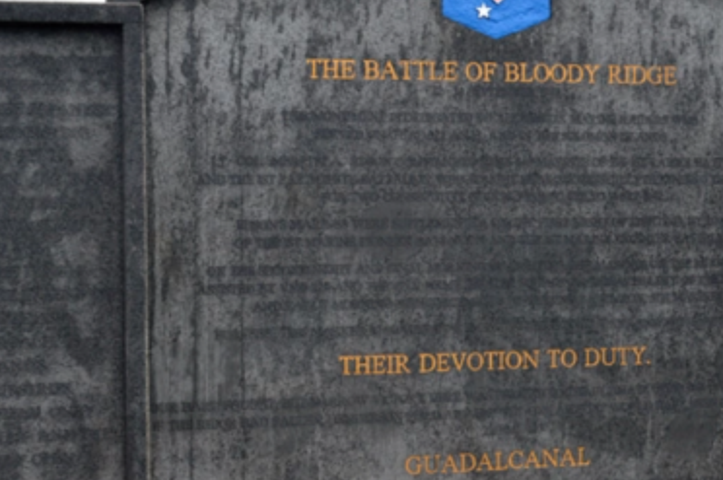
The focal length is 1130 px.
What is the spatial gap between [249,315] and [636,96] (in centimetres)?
159

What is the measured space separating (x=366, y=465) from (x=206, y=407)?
0.59 meters

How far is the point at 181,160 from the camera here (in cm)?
377

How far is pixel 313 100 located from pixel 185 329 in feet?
2.90

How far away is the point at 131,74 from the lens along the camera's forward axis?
11.9 feet

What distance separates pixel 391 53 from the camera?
12.8 ft

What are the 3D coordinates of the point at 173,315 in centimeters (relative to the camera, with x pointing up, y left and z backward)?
(-25, 62, -379)

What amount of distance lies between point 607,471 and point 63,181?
7.07 ft

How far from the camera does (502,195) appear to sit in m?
3.97

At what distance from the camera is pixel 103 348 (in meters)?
3.66

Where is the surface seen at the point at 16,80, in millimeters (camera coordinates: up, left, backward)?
(500, 1081, -3617)

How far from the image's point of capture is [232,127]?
3.80 metres

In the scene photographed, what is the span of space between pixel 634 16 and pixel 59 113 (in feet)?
6.66

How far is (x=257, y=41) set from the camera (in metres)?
3.81

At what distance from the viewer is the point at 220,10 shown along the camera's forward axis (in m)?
3.78

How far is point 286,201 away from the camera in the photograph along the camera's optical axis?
383cm

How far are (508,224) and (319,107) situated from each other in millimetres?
779

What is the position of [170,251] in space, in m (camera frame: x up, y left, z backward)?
(-0.04, 0.63, -3.77)
